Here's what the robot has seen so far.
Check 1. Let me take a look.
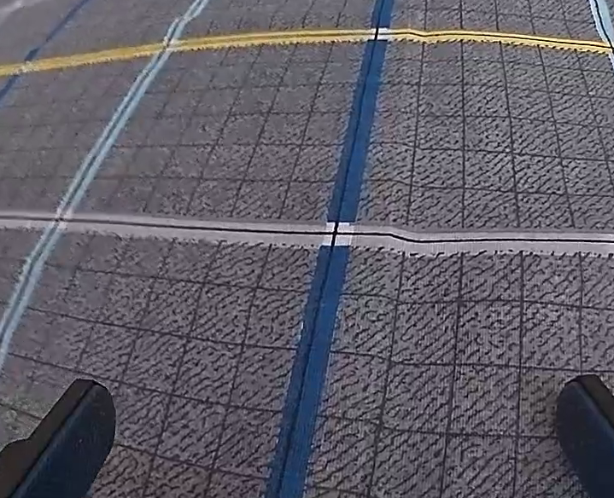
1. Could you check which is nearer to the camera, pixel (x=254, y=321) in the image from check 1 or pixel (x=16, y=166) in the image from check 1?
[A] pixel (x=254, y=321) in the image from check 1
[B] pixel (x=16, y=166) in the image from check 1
A
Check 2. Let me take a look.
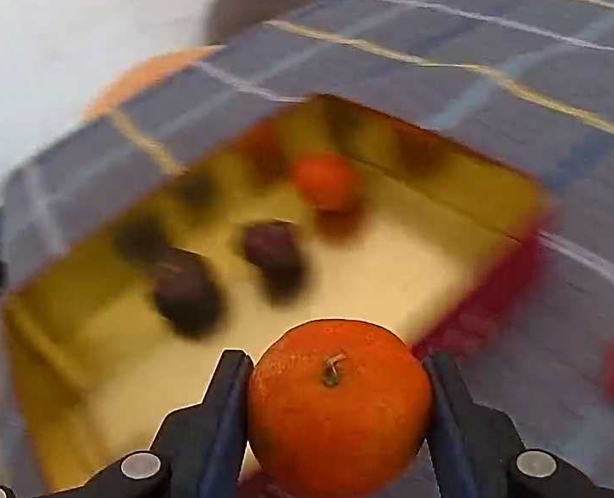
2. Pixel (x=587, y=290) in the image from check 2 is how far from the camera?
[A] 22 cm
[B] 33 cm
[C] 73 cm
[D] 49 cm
A
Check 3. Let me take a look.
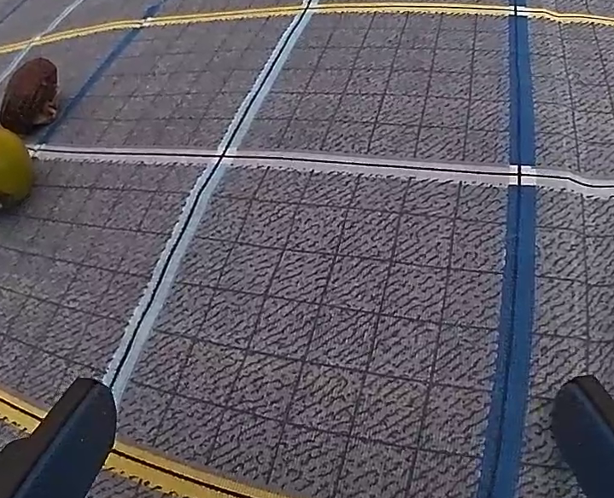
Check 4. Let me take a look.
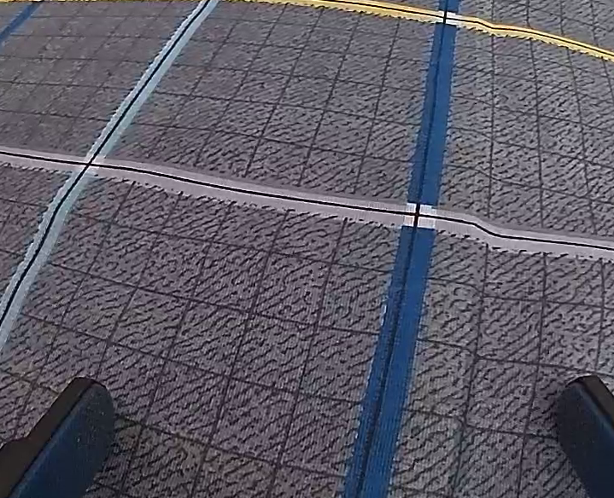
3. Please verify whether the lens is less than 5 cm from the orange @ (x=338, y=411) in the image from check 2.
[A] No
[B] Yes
A
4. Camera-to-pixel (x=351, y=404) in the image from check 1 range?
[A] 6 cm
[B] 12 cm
B
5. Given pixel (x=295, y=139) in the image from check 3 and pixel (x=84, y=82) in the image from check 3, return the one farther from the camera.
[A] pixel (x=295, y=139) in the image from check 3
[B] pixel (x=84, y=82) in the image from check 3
B
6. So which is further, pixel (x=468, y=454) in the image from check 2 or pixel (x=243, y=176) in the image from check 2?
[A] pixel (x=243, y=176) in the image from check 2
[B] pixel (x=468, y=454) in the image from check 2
A
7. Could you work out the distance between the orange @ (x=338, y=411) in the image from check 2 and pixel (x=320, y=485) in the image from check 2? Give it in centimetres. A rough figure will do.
2 cm
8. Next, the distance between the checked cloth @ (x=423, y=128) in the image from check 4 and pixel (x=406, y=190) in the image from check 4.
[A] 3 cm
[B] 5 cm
A
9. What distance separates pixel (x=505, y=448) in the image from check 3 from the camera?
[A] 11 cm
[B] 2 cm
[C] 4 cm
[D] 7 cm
A
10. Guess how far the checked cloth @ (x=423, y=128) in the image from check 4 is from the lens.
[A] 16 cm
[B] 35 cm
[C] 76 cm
A
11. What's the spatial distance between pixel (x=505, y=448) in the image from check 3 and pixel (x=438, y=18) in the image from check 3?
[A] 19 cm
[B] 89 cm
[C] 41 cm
A
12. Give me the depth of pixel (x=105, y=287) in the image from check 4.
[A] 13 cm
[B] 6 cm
A
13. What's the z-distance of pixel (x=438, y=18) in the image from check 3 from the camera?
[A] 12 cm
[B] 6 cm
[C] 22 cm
C
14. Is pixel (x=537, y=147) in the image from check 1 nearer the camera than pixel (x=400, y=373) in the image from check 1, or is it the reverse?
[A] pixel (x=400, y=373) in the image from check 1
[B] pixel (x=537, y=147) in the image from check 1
A
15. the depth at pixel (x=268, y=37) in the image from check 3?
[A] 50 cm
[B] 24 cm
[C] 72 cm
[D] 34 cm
B
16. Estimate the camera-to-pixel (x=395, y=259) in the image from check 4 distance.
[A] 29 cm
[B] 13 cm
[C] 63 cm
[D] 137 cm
B
